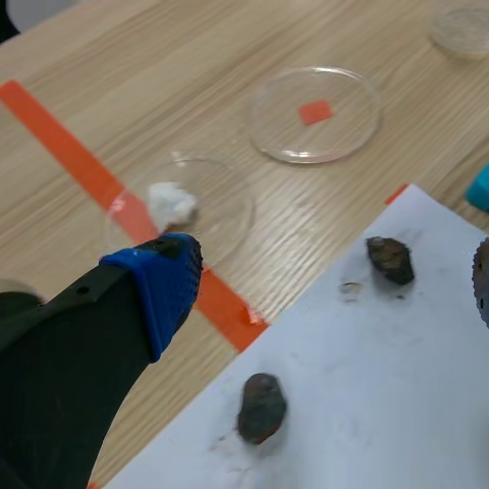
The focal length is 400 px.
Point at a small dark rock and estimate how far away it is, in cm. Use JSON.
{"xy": [263, 410], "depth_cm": 16.3}
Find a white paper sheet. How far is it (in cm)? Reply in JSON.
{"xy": [408, 396], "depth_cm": 17.7}
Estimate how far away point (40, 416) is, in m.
0.065
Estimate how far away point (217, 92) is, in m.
0.299
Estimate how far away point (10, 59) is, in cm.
35.1
